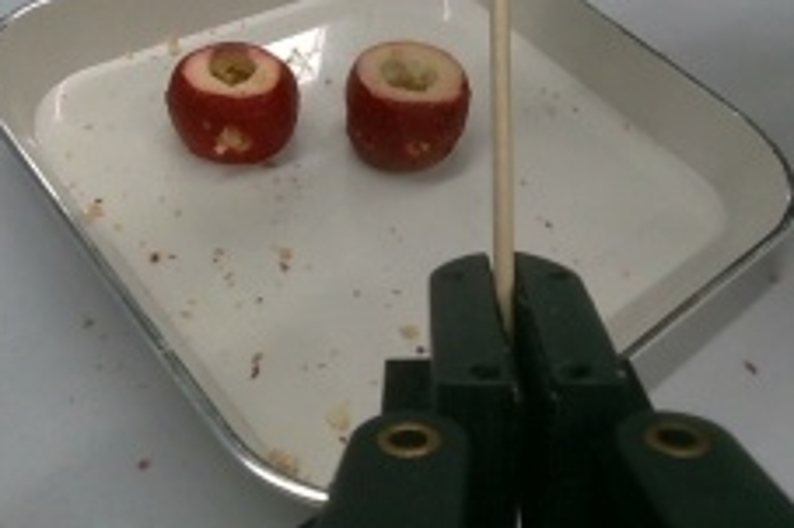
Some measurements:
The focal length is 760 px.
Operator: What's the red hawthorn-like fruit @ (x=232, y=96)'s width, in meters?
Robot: 0.029 meters.
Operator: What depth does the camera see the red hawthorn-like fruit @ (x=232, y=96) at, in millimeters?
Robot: 164 millimeters.
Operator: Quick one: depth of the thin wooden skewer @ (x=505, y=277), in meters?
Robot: 0.093 meters.
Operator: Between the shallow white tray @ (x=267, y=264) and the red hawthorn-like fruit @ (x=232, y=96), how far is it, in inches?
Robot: 1.5 inches.
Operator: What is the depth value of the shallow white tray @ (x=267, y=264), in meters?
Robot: 0.160 meters.
